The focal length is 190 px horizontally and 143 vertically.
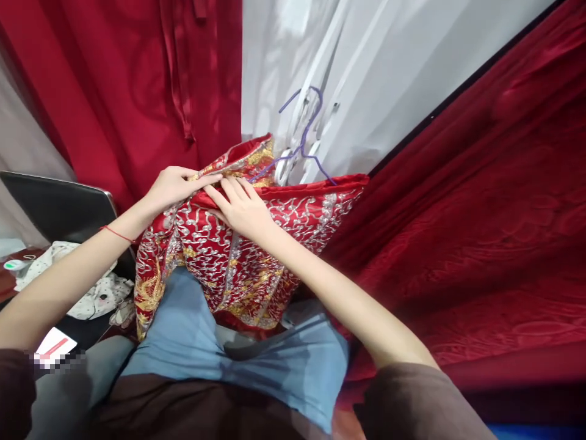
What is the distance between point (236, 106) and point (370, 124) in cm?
34.5

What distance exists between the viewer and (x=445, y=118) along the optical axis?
45.0 centimetres

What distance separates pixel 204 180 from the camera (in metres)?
0.27

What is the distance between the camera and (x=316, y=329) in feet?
1.71

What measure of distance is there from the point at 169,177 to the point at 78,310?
0.59 meters

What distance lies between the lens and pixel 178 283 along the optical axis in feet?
1.56

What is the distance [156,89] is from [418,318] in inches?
26.50

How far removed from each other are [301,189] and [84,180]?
19.95 inches

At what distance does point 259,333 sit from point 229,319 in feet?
0.54

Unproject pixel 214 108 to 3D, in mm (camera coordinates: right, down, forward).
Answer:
(-176, -345, 414)

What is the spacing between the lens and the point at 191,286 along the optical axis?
0.51 m

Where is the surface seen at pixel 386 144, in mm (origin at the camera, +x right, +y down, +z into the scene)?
(224, -262, 620)

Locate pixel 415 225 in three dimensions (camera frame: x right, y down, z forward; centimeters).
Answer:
(18.3, 1.1, 40.0)

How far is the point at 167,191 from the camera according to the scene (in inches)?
8.91

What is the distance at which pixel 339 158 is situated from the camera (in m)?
0.66

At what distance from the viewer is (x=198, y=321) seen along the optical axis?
44.6cm

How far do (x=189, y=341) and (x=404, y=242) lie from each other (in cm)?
51.6

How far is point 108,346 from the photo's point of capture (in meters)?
0.31
